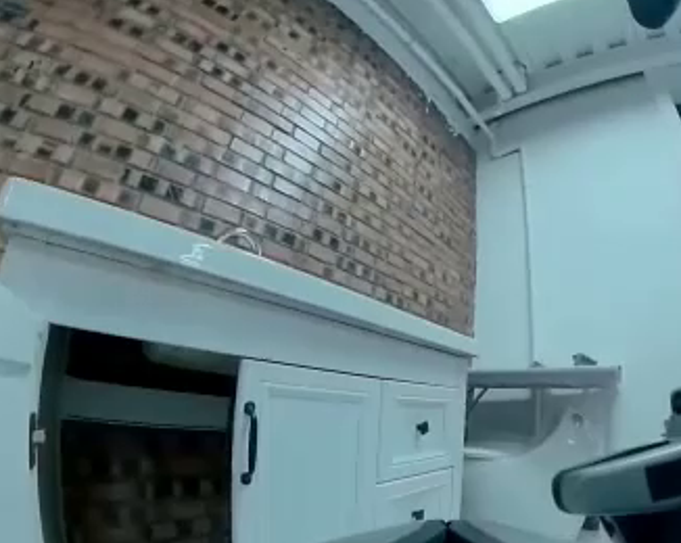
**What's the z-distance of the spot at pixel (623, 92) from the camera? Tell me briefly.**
Maybe 1.41 metres.

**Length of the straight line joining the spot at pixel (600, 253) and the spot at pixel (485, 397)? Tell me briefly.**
Approximately 1.00 metres.

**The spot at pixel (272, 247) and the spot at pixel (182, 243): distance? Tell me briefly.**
Roughly 0.62 metres in a straight line.

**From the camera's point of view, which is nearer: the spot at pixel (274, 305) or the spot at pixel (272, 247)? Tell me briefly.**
The spot at pixel (274, 305) is the nearer one.

